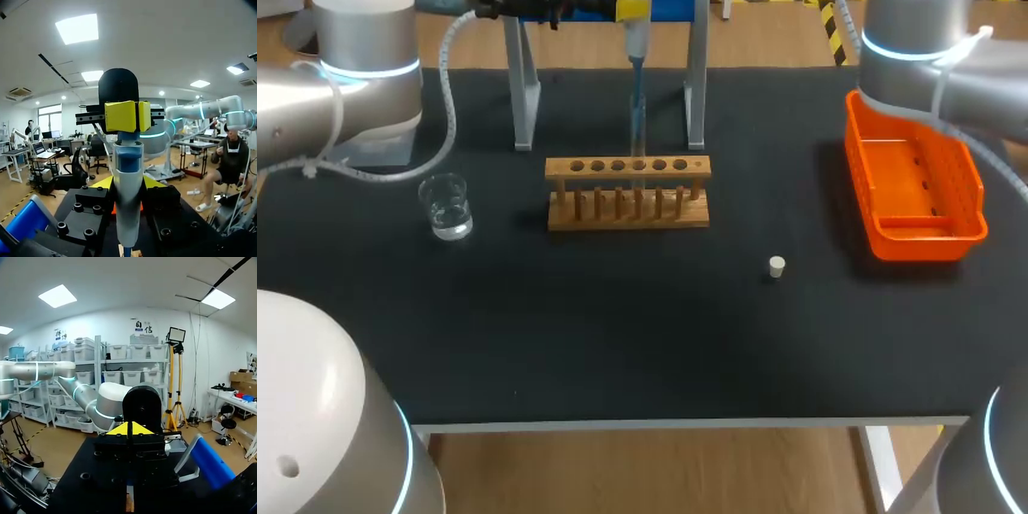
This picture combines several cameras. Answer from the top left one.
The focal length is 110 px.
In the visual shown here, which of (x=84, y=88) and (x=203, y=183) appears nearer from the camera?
(x=203, y=183)

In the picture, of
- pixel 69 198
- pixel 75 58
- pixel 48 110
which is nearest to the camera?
pixel 69 198

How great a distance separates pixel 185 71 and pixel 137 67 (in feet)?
4.548

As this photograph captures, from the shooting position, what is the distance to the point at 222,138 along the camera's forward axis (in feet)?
7.581

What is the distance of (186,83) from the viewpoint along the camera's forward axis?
3.585 meters

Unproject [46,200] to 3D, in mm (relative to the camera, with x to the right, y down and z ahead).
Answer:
(-1433, 1230, 1283)

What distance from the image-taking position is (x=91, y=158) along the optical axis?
3.488 meters

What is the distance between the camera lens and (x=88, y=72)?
2563mm

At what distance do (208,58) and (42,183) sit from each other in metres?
4.394

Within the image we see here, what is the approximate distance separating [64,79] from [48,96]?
54.37 inches

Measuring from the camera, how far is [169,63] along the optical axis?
7.656 feet

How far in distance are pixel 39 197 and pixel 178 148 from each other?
17.632 feet

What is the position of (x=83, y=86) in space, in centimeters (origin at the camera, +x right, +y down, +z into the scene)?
(-152.1, -143.8, 350.9)

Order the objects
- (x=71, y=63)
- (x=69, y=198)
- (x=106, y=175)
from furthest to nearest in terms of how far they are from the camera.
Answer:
(x=106, y=175), (x=71, y=63), (x=69, y=198)

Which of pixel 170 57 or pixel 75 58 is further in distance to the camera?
pixel 170 57

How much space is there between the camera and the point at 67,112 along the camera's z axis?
4.923 meters

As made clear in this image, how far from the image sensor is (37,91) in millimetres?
2894

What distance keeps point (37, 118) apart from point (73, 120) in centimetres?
236.8

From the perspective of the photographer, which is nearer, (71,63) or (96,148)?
(71,63)

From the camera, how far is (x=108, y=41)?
1517 millimetres

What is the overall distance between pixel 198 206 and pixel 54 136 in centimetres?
591.1

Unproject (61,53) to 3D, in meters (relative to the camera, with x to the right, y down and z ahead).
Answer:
(-1.263, -1.446, 1.533)

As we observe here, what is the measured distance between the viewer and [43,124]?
15.758ft
